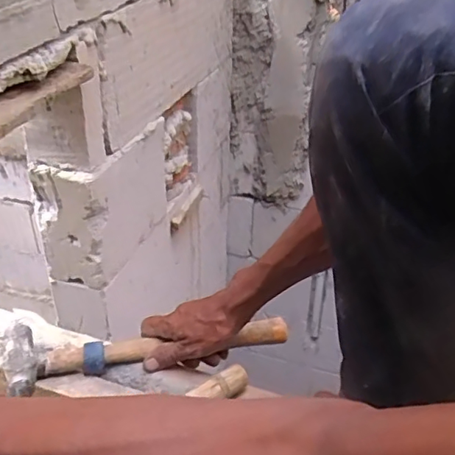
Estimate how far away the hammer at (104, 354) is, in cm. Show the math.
Opposite edges: (5, 345), (287, 340)
Physical size parallel to the image plane ~ 34.2 cm
Apparent size = sqrt((287 - 5)**2 + (345 - 340)**2) = 282 px
Focal length ~ 540 px
Distance = focal length * physical size / apparent size = 540 * 34.2 / 282 = 65.5 cm
